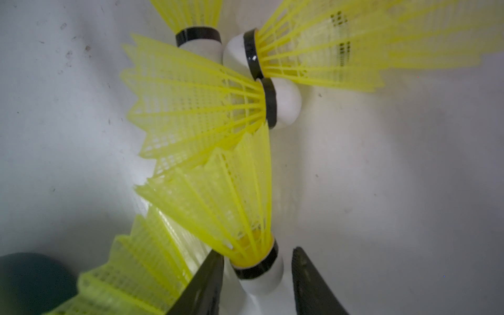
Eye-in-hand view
(1) need to line up on the yellow-green shuttlecock at (x=324, y=43), how much each way
Use a full sentence.
Solution: In its own frame, the gripper should go toward the yellow-green shuttlecock at (x=324, y=43) by 33 mm to the right and 95 mm up.
(2) The yellow-green shuttlecock at (x=324, y=43): how far in front of the fingers, along the direction the hand points? Use a full sentence.
Solution: For the fingertips to be even with the yellow-green shuttlecock at (x=324, y=43), the arm must advance 34 mm.
